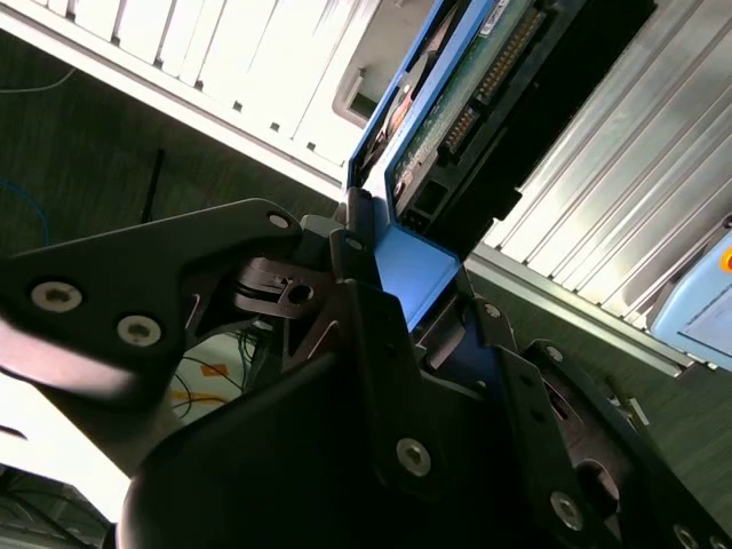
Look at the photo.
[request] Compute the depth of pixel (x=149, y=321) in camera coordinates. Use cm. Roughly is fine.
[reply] about 7 centimeters
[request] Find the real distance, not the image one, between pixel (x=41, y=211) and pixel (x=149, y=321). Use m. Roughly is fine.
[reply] about 1.65 meters
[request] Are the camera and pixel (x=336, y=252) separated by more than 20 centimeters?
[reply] no
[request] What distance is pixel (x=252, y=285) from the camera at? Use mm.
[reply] about 108 millimeters
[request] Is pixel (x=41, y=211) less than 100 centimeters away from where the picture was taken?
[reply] no
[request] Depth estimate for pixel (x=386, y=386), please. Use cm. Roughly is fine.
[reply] about 8 centimeters
